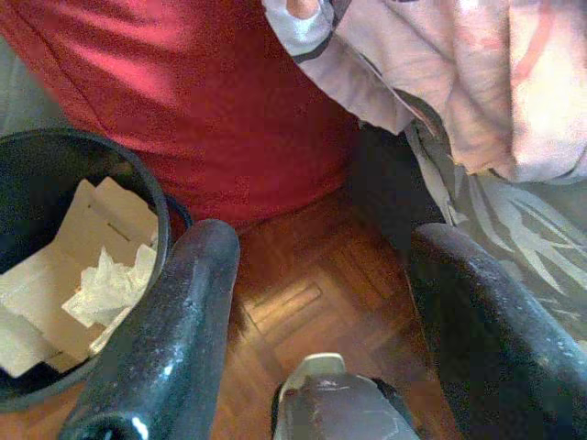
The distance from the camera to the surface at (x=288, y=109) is 19.5 inches.
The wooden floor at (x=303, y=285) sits 25.2 inches from the camera.
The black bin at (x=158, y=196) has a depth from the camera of 15.3 inches.
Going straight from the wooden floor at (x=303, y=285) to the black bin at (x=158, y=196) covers 12.9 inches.
